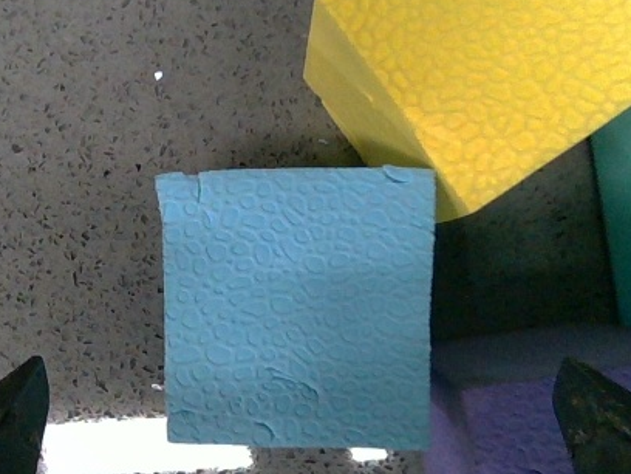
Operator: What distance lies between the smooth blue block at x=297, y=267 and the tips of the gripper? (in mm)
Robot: 32
